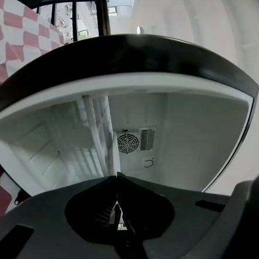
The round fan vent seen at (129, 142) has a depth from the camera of 294 millimetres.
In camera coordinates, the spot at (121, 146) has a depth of 298 millimetres.
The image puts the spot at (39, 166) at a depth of 156 millimetres.
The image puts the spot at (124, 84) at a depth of 44 millimetres.
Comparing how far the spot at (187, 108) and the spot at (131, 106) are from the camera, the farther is the spot at (131, 106).
